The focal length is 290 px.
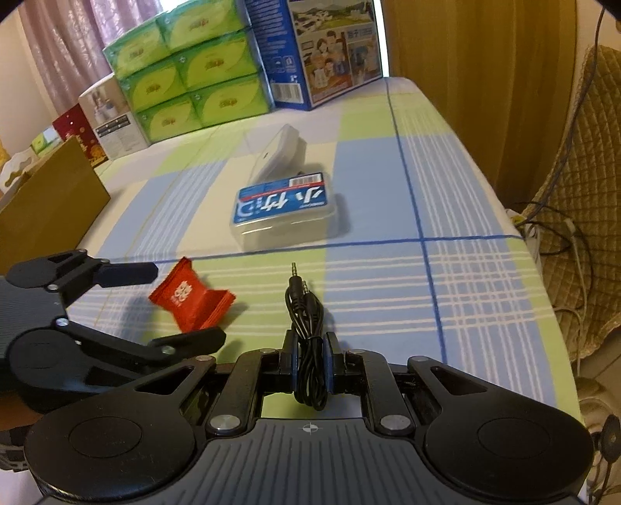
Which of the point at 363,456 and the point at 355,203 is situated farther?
the point at 355,203

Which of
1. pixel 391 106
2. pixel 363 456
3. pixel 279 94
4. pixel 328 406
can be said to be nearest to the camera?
pixel 363 456

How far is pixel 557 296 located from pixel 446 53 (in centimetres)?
56.0

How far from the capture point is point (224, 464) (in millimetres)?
44

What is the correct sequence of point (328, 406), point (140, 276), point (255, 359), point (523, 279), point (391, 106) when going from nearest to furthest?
point (255, 359) < point (328, 406) < point (523, 279) < point (140, 276) < point (391, 106)

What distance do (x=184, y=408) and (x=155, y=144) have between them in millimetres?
589

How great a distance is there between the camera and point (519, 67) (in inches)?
15.45

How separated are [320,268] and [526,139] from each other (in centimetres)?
70.9

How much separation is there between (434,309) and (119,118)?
618 mm

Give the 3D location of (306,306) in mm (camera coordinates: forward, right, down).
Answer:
(161, -2, 21)

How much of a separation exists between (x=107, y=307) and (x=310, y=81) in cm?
41.2

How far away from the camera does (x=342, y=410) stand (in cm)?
14.2

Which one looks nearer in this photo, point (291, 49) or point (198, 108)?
point (291, 49)

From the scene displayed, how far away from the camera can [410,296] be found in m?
0.184

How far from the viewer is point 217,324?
201 millimetres

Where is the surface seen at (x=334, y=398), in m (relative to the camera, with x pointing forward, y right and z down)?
(0.148, 0.014, 0.071)

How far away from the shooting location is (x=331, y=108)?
0.406 meters

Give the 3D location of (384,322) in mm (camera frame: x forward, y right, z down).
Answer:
(177, 47, 34)

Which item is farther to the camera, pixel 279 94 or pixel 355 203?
pixel 279 94

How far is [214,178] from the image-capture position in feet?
1.091

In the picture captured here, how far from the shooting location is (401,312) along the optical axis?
0.585 ft

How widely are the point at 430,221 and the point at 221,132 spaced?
376 mm

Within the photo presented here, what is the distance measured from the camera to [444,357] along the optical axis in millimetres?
153
